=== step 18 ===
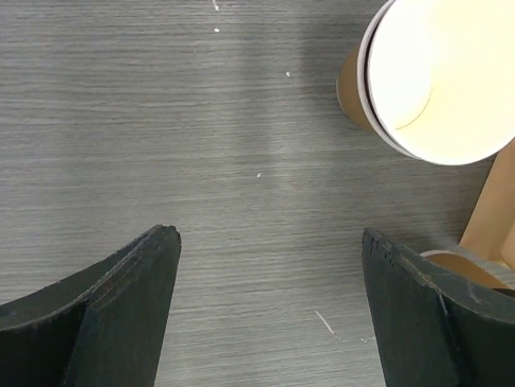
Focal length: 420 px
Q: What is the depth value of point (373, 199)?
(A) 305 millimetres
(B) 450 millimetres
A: (A)
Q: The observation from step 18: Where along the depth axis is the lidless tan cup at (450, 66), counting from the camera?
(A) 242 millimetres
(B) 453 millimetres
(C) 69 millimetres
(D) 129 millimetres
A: (A)
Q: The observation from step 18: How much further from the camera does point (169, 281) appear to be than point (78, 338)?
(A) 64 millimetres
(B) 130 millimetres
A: (A)
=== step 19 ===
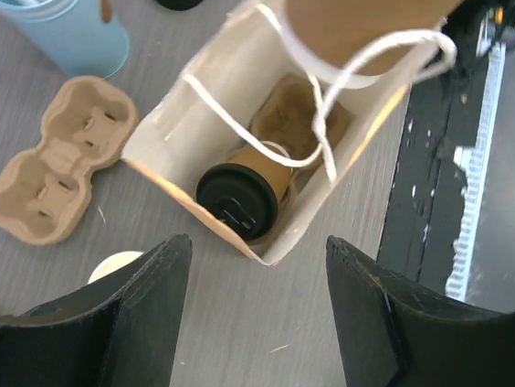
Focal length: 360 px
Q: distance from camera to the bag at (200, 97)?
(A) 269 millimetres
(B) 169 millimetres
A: (A)
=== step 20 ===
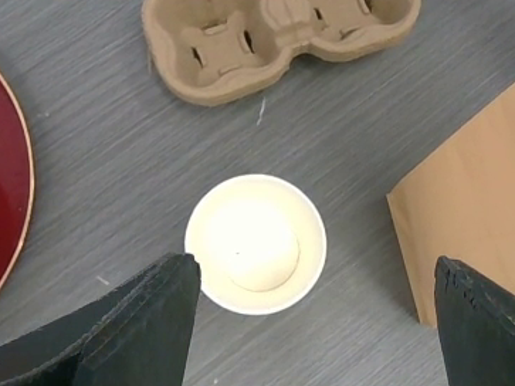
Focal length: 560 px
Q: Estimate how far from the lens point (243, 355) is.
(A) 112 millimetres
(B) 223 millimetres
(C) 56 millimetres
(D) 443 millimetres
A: (D)
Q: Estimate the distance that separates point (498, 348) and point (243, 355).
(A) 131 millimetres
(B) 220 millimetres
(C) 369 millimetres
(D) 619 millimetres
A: (C)
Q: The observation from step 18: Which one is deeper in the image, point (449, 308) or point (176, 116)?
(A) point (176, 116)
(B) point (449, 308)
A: (A)
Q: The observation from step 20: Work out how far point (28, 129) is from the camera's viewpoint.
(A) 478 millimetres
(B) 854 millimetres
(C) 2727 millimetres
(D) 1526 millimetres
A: (A)
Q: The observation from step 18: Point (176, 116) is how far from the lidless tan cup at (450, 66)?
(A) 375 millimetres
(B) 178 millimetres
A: (B)
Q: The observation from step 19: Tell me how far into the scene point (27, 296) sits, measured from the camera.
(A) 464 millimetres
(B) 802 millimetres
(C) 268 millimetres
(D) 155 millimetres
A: (A)
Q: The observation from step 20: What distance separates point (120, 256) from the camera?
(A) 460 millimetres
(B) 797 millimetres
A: (A)
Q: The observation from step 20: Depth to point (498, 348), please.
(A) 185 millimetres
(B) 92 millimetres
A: (B)
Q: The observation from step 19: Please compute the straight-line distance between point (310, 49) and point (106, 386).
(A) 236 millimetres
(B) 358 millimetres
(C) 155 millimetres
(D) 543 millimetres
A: (C)
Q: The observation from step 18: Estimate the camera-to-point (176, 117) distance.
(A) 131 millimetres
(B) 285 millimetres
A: (B)
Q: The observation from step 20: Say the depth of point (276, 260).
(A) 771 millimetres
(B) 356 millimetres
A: (B)
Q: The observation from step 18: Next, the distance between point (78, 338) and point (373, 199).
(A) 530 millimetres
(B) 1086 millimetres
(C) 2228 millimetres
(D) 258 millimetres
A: (D)
